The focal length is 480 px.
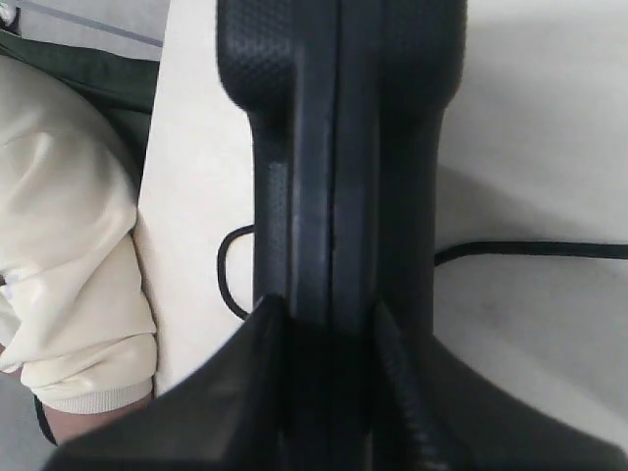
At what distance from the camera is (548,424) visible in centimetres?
6.3

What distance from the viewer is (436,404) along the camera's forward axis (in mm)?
68

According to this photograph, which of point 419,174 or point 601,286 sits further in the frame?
point 601,286

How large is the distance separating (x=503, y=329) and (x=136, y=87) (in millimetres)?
564

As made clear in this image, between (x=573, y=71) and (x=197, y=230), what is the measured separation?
34.1cm

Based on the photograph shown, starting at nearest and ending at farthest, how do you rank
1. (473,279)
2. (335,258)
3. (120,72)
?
(335,258)
(473,279)
(120,72)

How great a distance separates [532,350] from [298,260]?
0.210m

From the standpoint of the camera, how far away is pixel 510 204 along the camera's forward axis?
0.268 meters

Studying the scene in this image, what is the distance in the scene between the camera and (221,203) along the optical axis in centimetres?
44.3

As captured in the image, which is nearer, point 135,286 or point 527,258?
point 527,258

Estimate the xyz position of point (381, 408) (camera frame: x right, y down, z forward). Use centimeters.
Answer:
(1.4, 4.0, 10.2)

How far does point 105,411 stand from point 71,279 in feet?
0.452

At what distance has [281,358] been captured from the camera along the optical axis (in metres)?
0.101

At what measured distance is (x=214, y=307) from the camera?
0.456m

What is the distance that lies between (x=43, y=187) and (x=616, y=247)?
464 mm

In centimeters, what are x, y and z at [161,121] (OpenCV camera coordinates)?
(-15.8, -10.0, 50.6)

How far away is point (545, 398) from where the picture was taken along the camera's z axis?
25.9 cm

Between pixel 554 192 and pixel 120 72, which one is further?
pixel 120 72

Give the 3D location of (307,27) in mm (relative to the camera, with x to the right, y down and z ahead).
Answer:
(-1, -39, 101)

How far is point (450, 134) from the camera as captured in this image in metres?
0.289

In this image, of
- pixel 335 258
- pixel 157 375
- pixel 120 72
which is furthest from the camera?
pixel 120 72

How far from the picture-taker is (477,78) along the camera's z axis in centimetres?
27.8

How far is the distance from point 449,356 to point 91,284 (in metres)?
0.464
